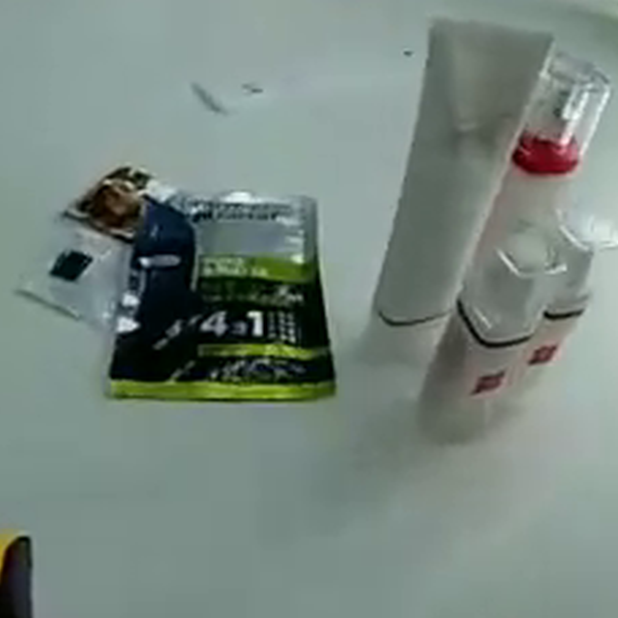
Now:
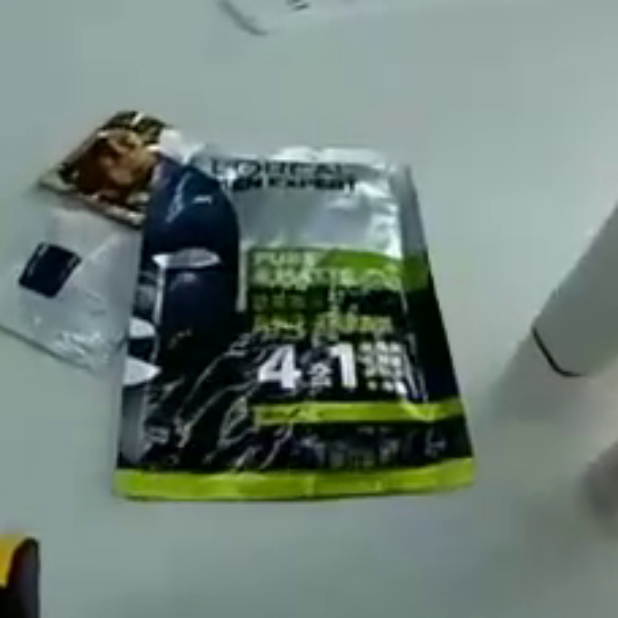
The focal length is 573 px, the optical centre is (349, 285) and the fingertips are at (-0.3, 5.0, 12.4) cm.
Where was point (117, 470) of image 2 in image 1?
[109, 381]
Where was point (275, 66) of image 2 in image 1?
[232, 135]
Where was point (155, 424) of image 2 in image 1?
[136, 355]
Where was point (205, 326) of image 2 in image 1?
[170, 300]
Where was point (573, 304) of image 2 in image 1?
[392, 278]
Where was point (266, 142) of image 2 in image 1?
[219, 189]
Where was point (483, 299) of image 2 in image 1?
[352, 285]
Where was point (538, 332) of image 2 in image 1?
[375, 299]
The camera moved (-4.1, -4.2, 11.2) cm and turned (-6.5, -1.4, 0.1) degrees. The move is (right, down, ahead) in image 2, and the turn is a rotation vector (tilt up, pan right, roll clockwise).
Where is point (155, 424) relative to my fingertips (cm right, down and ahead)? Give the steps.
Match in image 1: (136, 355)
Lens distortion: noticeable, but triangulation still works here
With the camera's turn undone = (136, 355) rotated by (6.5, 1.4, -0.1) degrees = (153, 290)
Parallax in y = 290 - 424 = -134 px
Pixels from centre = 290 - 285 = 5 px
Depth = (focal length · move down - pixels from centre · move ahead) / parallax = (573 · (-4.2) - 5 · 11.2) / (-134) = (-2406.6 - 56) / (-134) = -2462.6 / (-134) = 18.4 cm
Right of the camera ≈ -6.6 cm
Down from the camera ≈ 4.7 cm
Offset = (right, down, depth) - fingertips = (-6.6, 4.7, 18.4) - (-0.3, 5.0, 12.4) = (-6.3, -0.3, 6.0) cm
Between the fingers? no
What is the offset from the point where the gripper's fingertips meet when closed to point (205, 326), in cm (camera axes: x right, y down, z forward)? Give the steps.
Match in image 1: (170, 300)
Lens distortion: small
With the camera's turn undone = (170, 300) rotated by (6.5, 1.4, -0.1) degrees = (185, 235)
Parallax in y = 235 - 326 = -91 px
Pixels from centre = 235 - 285 = -50 px
Depth = (focal length · move down - pixels from centre · move ahead) / parallax = (573 · (-4.2) - (-50) · 11.2) / (-91) = (-2406.6 - (-560)) / (-91) = -1846.6 / (-91) = 20.3 cm
Right of the camera = (x - centre x) · depth / focal length = (205 - 349) · 20.3 / 573 = -5.1 cm
Down from the camera = (y - centre y) · depth / focal length = (326 - 285) · 20.3 / 573 = 1.5 cm
Offset = (right, down, depth) - fingertips = (-5.1, 1.5, 20.3) - (-0.3, 5.0, 12.4) = (-4.8, -3.5, 7.9) cm
Between the fingers? no
